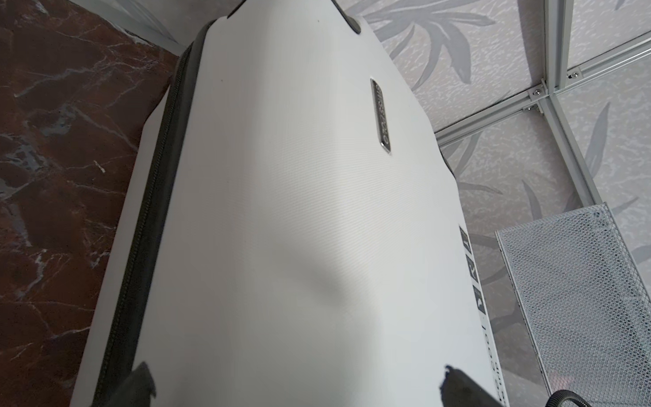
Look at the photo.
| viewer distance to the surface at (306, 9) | 19.0 cm |
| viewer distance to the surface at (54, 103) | 23.3 cm |
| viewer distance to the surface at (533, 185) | 74.3 cm |
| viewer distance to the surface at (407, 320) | 15.9 cm |
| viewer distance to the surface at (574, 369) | 64.9 cm |
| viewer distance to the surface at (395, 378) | 13.6 cm |
